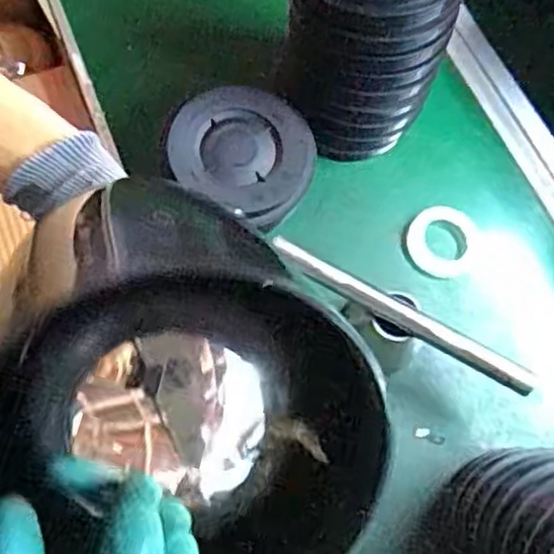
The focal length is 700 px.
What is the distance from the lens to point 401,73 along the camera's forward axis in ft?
1.675

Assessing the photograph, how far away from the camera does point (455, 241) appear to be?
1.962 feet

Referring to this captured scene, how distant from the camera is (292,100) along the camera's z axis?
56.1 cm

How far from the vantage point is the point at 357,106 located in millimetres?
545

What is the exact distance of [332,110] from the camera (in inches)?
21.95

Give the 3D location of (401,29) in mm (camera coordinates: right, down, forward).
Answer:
(85, -169, 473)

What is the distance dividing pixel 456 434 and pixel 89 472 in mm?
391

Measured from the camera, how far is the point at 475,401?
570 mm

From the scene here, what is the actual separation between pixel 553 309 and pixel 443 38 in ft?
0.774

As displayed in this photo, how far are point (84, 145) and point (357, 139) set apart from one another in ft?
0.881

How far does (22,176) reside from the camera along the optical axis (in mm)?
381

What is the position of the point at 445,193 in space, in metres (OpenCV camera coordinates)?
(0.141, -0.073, 0.609)

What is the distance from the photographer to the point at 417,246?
60.1 centimetres

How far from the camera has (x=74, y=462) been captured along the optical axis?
0.226m

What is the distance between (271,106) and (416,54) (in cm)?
11.6

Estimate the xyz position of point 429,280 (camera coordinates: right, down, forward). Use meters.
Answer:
(0.123, 0.000, 0.597)

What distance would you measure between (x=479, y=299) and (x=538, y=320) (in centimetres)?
4.7
